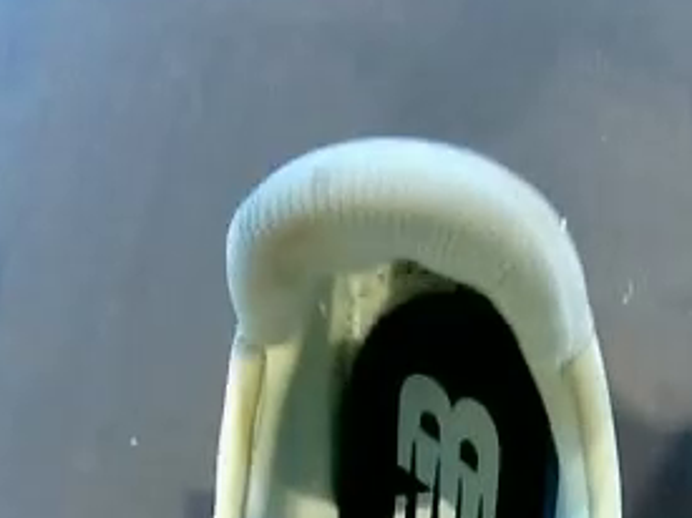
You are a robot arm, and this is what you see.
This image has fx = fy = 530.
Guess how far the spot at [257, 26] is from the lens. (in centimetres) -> 21 centimetres
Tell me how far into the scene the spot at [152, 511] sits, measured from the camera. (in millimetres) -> 171 millimetres
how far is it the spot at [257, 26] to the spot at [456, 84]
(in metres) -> 0.09 metres
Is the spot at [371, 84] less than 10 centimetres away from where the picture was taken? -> no
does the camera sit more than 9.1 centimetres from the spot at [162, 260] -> yes
